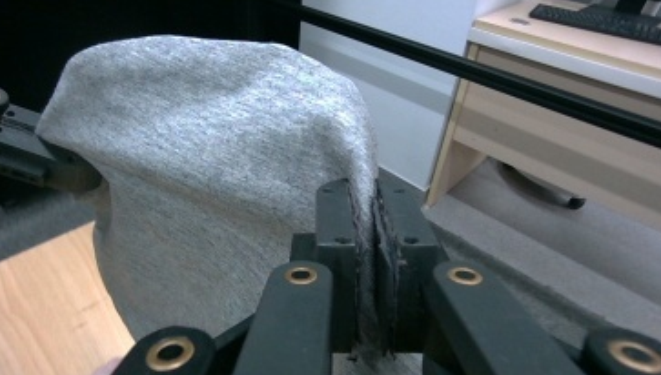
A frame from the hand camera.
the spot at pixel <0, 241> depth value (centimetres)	133.4
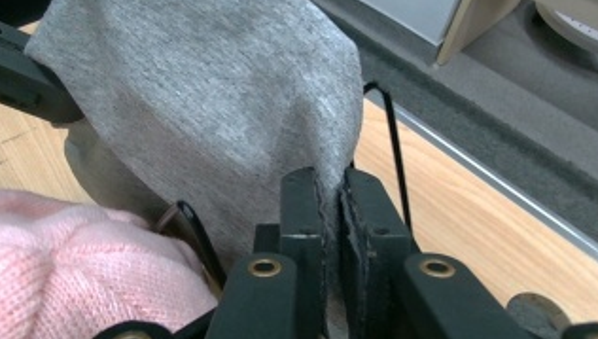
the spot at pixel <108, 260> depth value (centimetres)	10.0
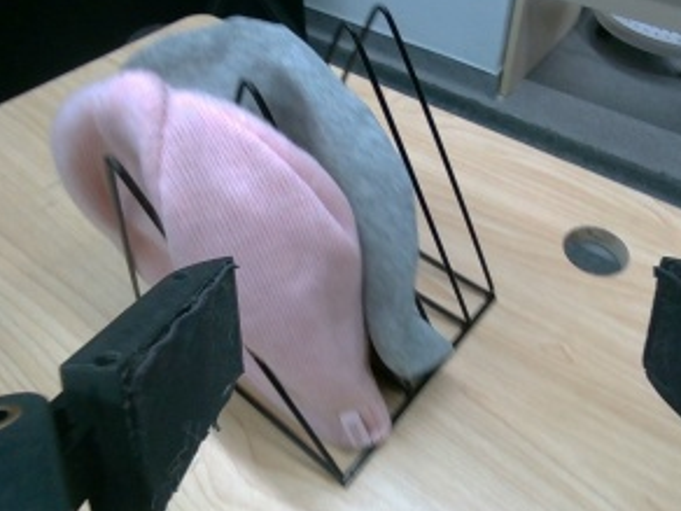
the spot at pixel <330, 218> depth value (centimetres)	20.0
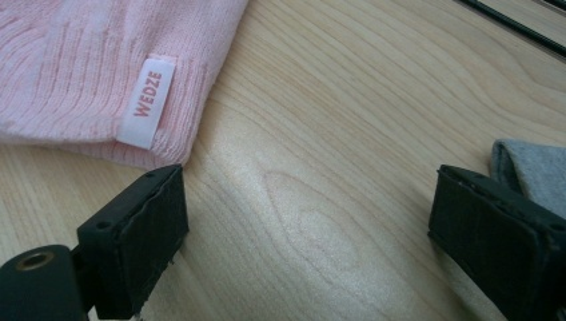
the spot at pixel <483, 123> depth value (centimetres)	11.9
